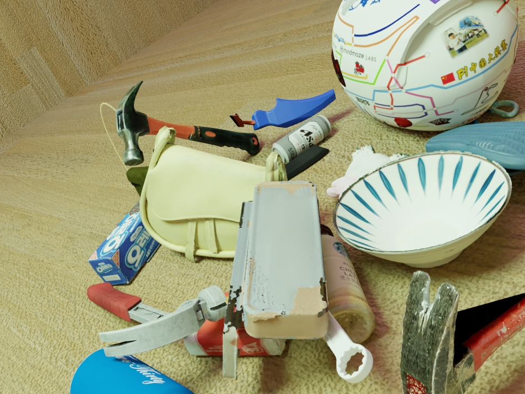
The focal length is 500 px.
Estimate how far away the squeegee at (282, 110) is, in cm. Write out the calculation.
Edges: (229, 116), (335, 98)
Actual size parallel to the image plane: about 19.4 cm
Size in pixels = sqrt((335 - 229)^2 + (116 - 98)^2) = 108 px
Distance from the camera = focal length * actual size / size in pixels = 500 * 19.4 / 108 = 89.8 cm
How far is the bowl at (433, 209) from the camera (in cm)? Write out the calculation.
Edges: (334, 209), (504, 209)
Actual size parallel to the image plane: about 18.4 cm
Size in pixels = 504 - 334 = 170 px
Distance from the camera = focal length * actual size / size in pixels = 500 * 18.4 / 170 = 54.1 cm
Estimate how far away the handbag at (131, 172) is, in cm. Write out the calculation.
Edges: (102, 102), (142, 187)
Actual size parallel to the image plane: about 15.3 cm
Size in pixels = sqrt((142 - 102)^2 + (187 - 102)^2) = 94 px
Distance from the camera = focal length * actual size / size in pixels = 500 * 15.3 / 94 = 81.4 cm
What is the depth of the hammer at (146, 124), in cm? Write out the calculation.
Edges: (123, 155), (259, 143)
Actual size parallel to the image plane: about 23.5 cm
Size in pixels = sqrt((259 - 123)^2 + (155 - 143)^2) = 137 px
Distance from the camera = focal length * actual size / size in pixels = 500 * 23.5 / 137 = 85.8 cm
